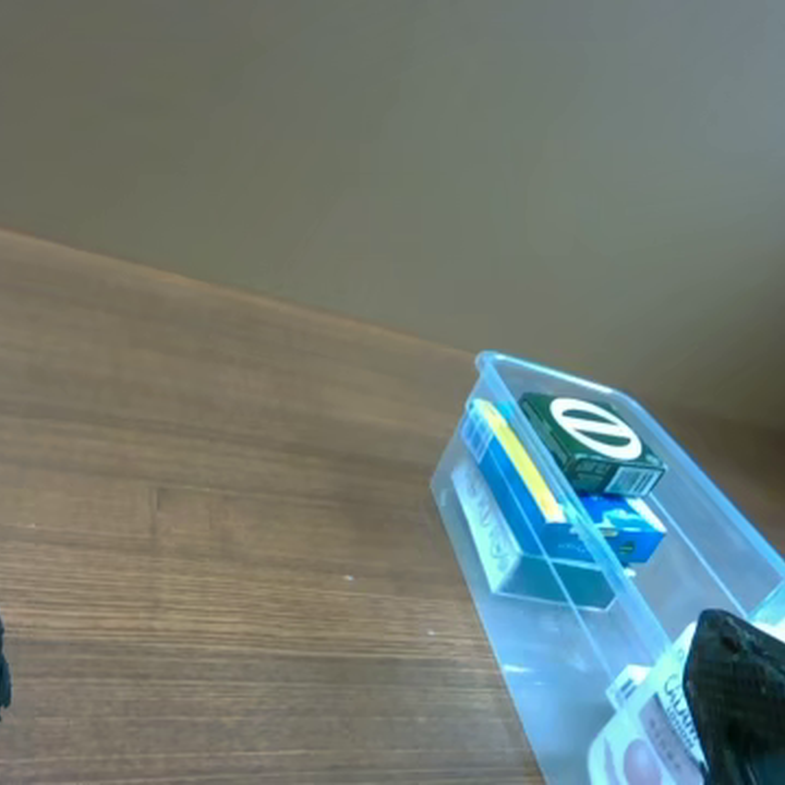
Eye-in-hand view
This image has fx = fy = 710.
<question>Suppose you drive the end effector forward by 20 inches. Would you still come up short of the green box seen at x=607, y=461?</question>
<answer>No</answer>
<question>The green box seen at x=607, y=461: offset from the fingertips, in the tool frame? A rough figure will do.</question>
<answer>Using the gripper's own axes, the move from the fingertips to the green box seen at x=607, y=461 is 0.14 meters to the right, 0.13 meters down and 0.26 meters forward.</answer>
